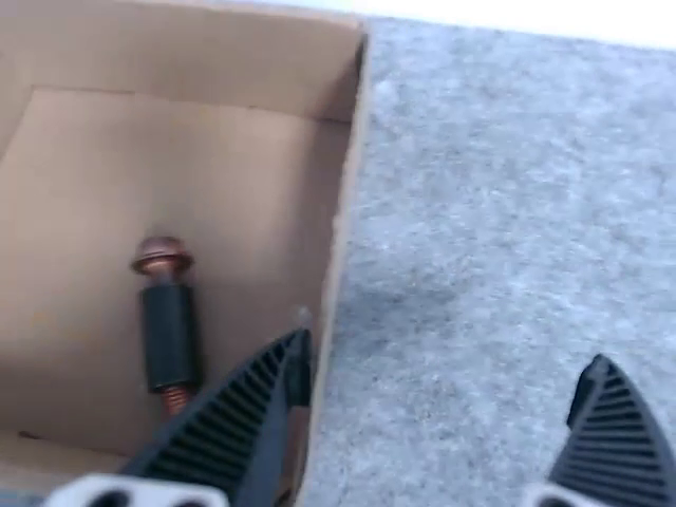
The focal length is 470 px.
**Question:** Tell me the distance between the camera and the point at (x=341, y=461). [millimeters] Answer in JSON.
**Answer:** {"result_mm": 161}

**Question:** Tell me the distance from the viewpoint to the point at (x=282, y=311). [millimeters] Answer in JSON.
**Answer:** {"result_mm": 179}

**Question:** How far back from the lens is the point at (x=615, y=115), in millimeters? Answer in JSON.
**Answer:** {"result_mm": 202}

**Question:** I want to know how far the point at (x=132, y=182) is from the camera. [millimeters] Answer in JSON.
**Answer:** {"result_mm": 201}

